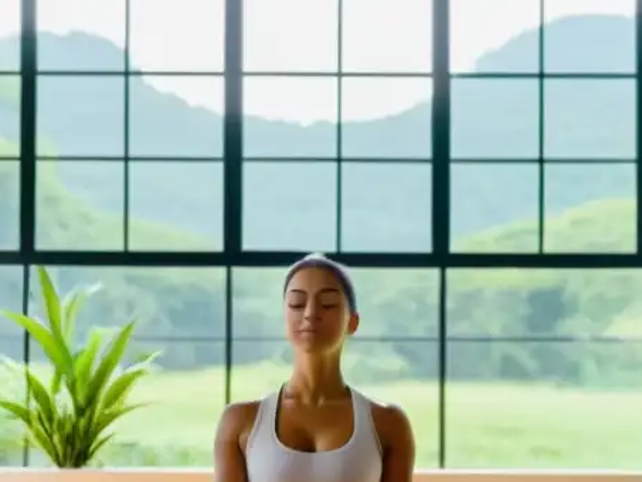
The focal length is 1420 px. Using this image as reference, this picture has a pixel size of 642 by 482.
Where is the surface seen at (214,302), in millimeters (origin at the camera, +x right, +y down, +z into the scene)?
(-625, 363, 8353)

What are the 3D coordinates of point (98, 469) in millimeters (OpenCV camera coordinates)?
(-938, 964, 5944)

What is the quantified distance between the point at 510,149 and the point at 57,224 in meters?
2.15

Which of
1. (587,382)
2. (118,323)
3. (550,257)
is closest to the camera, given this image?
(550,257)

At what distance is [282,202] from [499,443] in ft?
17.5

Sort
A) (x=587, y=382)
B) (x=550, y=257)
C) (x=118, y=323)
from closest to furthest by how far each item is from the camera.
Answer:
(x=550, y=257) < (x=118, y=323) < (x=587, y=382)

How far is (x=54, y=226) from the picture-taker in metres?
6.73

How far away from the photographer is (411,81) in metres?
6.43

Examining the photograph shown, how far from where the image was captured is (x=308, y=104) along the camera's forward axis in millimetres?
6445

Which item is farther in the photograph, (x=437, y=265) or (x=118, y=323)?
(x=118, y=323)

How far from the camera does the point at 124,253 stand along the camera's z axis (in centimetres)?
622

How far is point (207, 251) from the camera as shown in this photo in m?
6.32

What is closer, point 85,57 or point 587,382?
point 85,57

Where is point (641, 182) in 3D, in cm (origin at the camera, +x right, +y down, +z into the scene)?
(142, -26, 632)

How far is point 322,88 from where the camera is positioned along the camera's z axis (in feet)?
21.1

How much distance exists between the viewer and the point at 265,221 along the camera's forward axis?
21.0 ft

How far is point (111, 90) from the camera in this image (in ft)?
22.0

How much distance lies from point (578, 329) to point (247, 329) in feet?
6.67

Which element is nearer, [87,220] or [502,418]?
[87,220]

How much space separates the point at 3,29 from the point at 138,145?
2.91ft

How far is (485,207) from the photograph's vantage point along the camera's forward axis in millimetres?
6698

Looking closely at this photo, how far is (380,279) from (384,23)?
353cm

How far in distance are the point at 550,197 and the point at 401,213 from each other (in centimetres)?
73
